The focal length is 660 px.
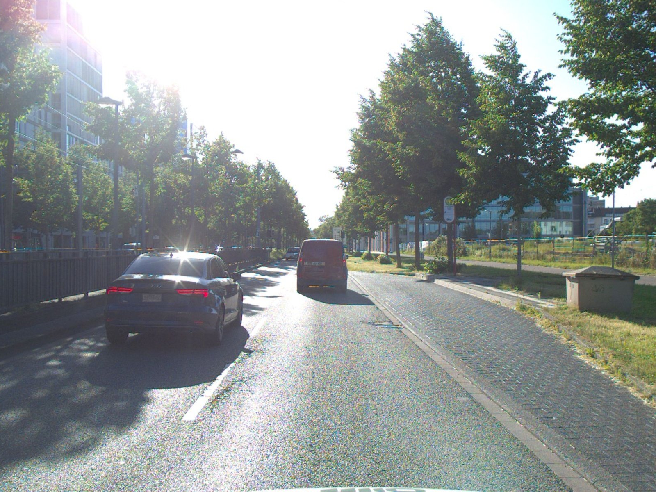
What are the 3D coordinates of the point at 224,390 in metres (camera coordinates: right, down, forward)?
(-1.10, 1.47, 7.07)

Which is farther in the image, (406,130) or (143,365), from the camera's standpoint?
(406,130)

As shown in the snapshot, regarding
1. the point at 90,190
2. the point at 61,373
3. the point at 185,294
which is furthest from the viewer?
the point at 90,190

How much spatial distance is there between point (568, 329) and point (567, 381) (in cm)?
383

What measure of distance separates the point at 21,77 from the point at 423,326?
8704 mm

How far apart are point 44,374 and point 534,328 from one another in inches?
325

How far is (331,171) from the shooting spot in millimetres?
52170

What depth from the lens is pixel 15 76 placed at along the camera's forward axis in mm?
10687

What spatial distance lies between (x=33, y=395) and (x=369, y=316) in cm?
946

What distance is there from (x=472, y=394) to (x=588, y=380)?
1454 mm

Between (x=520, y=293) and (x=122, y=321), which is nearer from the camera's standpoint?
(x=122, y=321)

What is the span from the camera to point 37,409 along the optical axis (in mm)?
6204

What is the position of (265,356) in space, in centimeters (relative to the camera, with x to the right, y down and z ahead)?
(-88, 148, 937)

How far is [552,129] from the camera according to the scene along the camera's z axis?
20994 millimetres

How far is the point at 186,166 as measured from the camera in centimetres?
3087

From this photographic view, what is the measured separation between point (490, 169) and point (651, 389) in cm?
1663

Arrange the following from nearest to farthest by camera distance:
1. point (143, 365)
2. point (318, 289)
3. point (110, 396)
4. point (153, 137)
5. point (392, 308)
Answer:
1. point (110, 396)
2. point (143, 365)
3. point (392, 308)
4. point (153, 137)
5. point (318, 289)

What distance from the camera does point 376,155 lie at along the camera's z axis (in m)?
40.7

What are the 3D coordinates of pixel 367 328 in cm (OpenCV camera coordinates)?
(79, 155, 1305)

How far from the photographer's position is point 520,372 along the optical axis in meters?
8.09

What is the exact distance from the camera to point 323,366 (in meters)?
8.60

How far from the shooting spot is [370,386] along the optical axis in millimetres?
7432

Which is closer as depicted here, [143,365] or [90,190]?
[143,365]
